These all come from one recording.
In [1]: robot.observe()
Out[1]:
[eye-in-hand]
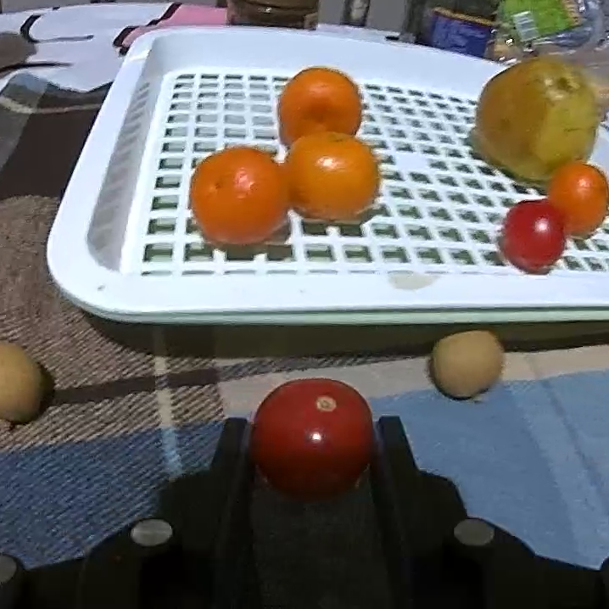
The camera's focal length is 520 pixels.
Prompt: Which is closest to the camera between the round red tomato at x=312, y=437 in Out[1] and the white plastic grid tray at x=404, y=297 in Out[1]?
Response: round red tomato

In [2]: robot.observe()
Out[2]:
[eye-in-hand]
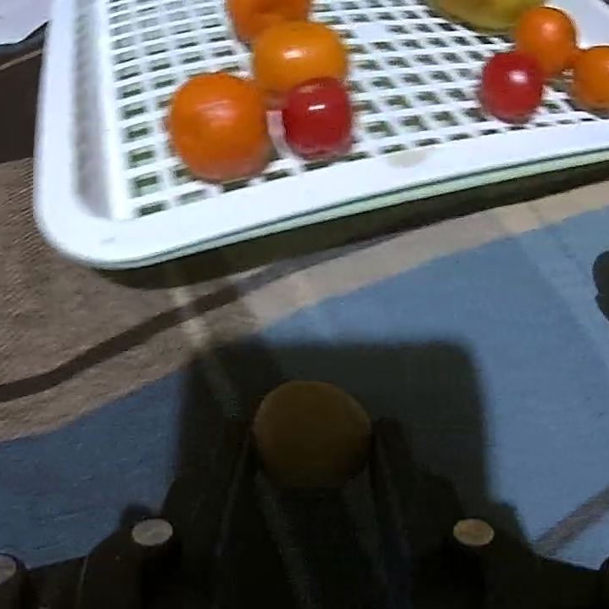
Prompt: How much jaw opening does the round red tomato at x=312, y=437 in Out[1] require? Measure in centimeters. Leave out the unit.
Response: 2.7

